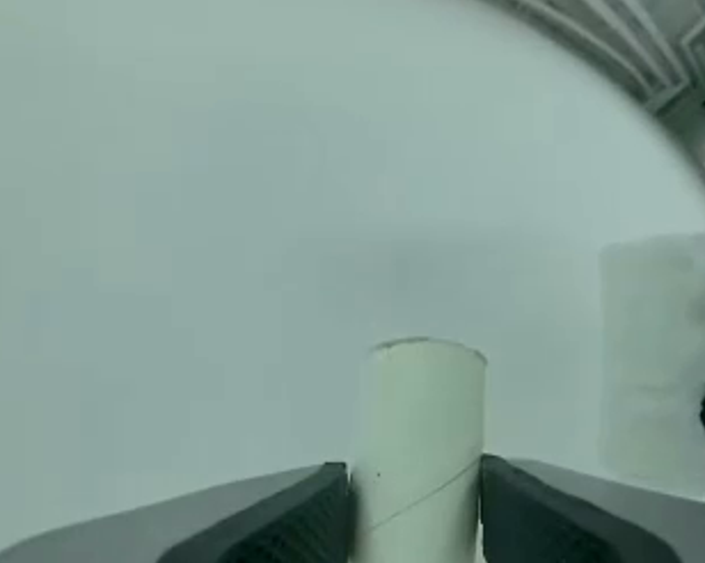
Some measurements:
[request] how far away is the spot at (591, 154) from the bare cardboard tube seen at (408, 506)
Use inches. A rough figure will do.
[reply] 40
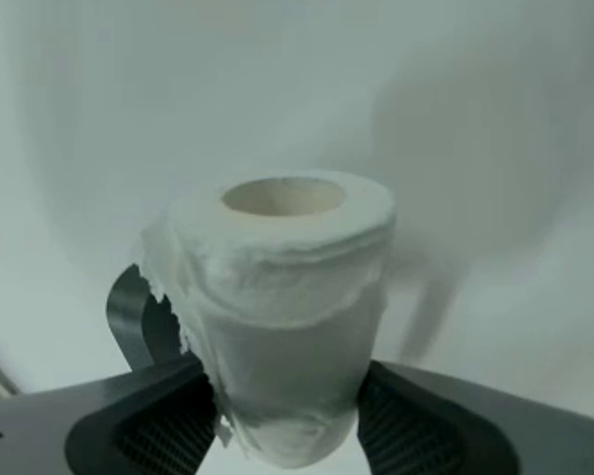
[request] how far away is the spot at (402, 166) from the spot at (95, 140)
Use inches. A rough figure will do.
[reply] 9
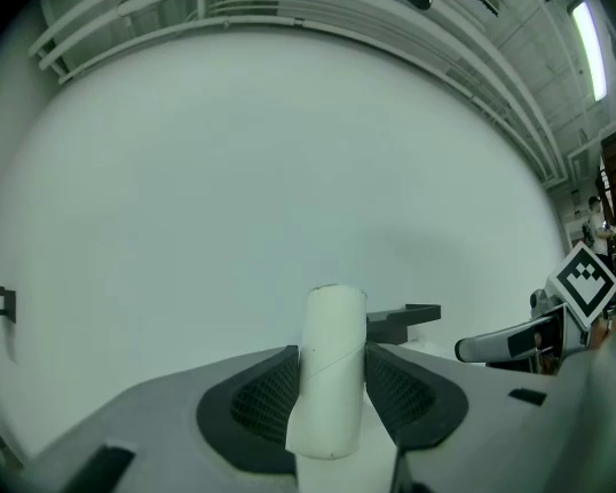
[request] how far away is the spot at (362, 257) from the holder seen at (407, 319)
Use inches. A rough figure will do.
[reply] 6
